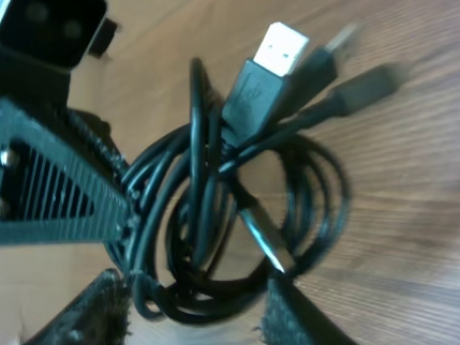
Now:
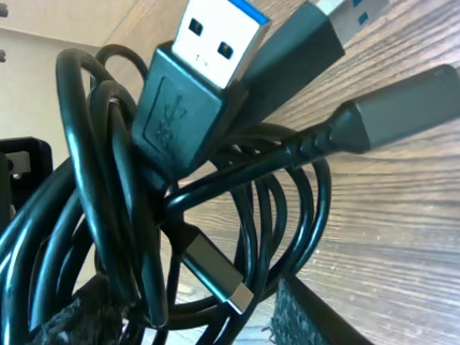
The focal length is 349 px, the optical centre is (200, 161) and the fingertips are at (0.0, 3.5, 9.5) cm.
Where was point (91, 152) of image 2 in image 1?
[203, 118]
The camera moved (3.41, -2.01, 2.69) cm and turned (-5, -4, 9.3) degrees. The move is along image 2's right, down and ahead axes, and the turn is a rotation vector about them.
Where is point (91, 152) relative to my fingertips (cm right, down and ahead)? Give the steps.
Match in image 1: (203, 118)
Lens distortion: small
Without the rotation = (203, 118) rotated by (5, 4, -9.3) degrees = (218, 85)
Shift in x = 218 - 91 = 127 px
Pixels from centre = 218 - 200 = 18 px
Depth = (focal length * move right - pixels from centre * move ahead) / shift = (349 * 3.41 - 18 * 2.69) / 127 = (1190.09 - 48.42) / 127 = 1141.67 / 127 = 9.0 cm
Right of the camera = (x - centre x) * depth / focal length = (91 - 200) * 9.0 / 349 = -2.8 cm
Down from the camera = (y - centre y) * depth / focal length = (152 - 161) * 9.0 / 349 = -0.2 cm
From the fingertips = (right, down, depth) - fingertips = (-2.8, -0.2, 9.0) - (0.0, 3.5, 9.5) = (-2.8, -3.7, -0.5) cm
Between the fingers? no
